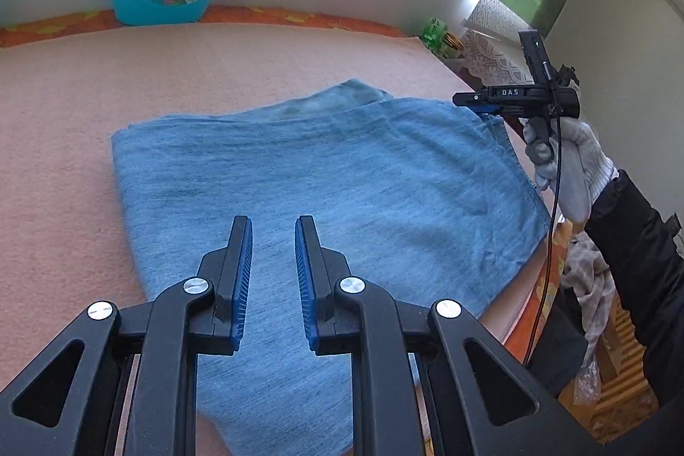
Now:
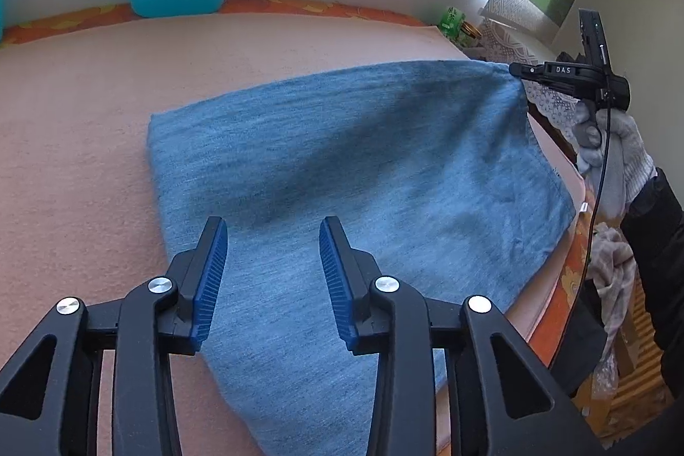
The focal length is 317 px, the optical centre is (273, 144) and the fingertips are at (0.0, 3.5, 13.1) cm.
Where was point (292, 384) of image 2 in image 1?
[254, 389]
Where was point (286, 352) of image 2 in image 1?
[248, 360]
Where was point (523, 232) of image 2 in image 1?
[495, 243]
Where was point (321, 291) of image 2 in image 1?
[283, 302]
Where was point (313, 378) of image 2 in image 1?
[275, 384]
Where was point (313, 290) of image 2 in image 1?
[273, 303]
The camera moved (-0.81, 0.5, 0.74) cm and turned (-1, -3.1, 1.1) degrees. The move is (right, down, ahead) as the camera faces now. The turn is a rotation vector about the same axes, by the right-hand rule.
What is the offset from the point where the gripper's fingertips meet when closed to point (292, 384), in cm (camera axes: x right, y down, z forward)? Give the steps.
In image 1: (254, 389)
Lens distortion: too large to triangulate
Depth by eye ≈ 12.4 cm
Right of the camera ≈ 0.9 cm
Down from the camera ≈ 11.9 cm
Offset = (right, down, depth) − fingertips = (0.9, 11.9, 12.4) − (0.0, 3.5, 13.1) = (0.9, 8.4, -0.7) cm
Is that point where the fingertips would close? no
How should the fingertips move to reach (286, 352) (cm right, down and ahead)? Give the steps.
In image 1: (248, 360)
Lens distortion: too large to triangulate
Depth by eye ≈ 13.7 cm
Right of the camera ≈ 0.7 cm
Down from the camera ≈ 10.7 cm
Offset = (right, down, depth) − fingertips = (0.7, 10.7, 13.7) − (0.0, 3.5, 13.1) = (0.7, 7.2, 0.6) cm
Is that point where the fingertips would close? no
